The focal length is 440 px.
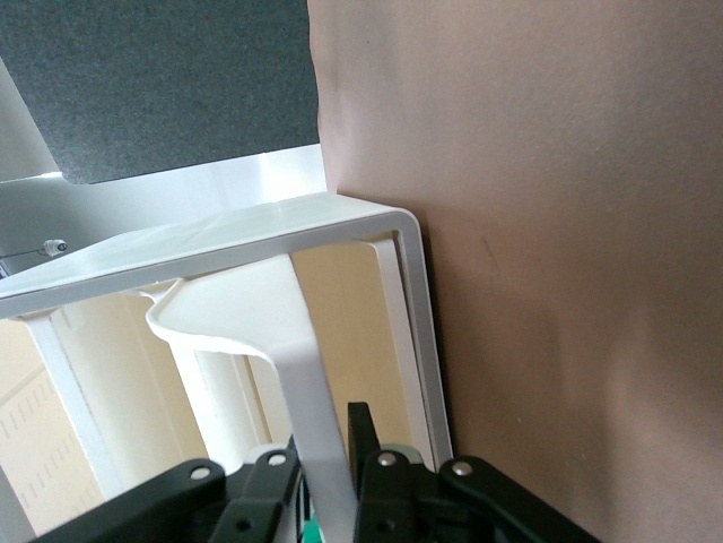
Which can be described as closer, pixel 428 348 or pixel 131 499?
pixel 131 499

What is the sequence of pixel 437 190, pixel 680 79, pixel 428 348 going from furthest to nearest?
pixel 428 348 → pixel 437 190 → pixel 680 79

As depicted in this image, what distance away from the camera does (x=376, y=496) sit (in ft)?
0.32

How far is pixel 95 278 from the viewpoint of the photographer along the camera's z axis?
0.23 metres

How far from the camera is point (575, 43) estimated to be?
0.383ft

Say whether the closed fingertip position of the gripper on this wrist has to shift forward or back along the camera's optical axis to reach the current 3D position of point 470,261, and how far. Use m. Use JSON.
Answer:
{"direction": "forward", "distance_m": 0.050}

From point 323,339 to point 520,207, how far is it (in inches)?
6.86

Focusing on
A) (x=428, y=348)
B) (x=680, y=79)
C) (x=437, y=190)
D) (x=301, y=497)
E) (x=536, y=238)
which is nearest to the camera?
(x=680, y=79)

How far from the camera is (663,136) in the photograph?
0.10 metres

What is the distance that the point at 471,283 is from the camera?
21.9 cm

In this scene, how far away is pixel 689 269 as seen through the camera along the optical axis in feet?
0.32

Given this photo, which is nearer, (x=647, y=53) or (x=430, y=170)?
(x=647, y=53)

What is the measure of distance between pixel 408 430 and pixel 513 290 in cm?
16.8

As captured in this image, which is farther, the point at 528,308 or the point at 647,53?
the point at 528,308

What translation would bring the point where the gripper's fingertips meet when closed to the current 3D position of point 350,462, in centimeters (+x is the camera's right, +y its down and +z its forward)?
(0.6, -0.4, -2.6)

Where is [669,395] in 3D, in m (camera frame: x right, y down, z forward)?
(0.078, 0.030, 0.111)

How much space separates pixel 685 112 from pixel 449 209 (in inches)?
5.50

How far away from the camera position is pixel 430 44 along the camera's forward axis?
0.20 m

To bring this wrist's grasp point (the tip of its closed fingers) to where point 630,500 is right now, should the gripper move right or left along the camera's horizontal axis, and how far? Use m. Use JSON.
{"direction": "right", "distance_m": 0.092}

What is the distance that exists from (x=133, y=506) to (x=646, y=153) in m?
0.14

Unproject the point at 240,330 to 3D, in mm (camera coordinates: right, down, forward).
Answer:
(-45, 20, 157)

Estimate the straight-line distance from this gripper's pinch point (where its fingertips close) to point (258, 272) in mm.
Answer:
103

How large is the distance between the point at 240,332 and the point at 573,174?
12.0 centimetres

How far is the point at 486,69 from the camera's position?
0.16 m

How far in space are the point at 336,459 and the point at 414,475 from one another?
2.3 centimetres

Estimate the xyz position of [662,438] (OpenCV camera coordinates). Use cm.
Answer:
(8.0, 4.3, 11.6)

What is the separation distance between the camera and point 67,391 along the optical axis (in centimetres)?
25.6
